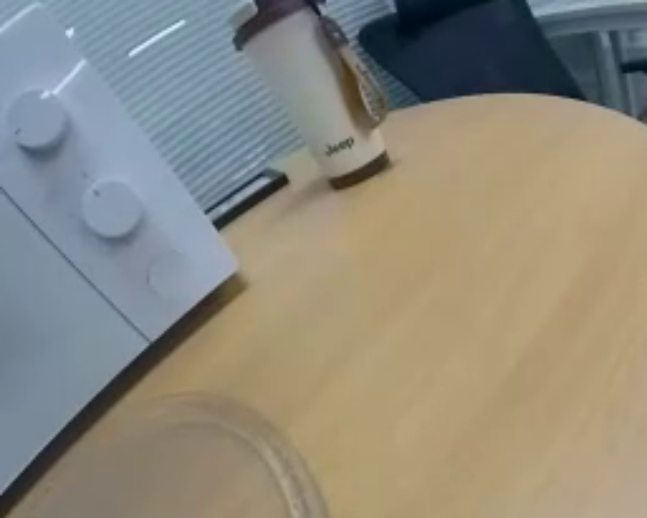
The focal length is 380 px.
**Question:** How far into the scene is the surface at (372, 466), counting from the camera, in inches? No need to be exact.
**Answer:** about 5 inches

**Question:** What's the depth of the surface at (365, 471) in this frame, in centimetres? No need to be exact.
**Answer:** about 12 centimetres

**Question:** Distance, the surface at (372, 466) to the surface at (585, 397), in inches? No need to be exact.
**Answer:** about 3 inches

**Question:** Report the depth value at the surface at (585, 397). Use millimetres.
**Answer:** about 102 millimetres

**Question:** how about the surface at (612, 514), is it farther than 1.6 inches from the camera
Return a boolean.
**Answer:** true

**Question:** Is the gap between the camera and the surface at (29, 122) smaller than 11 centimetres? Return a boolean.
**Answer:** false

